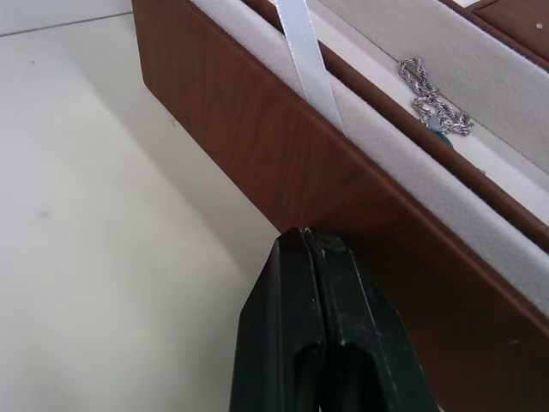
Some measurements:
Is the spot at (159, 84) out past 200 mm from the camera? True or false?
false

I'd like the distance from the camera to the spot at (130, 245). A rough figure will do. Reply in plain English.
Maybe 104 mm.

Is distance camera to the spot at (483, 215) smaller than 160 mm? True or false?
true

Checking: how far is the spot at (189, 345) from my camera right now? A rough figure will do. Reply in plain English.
Its depth is about 91 mm.

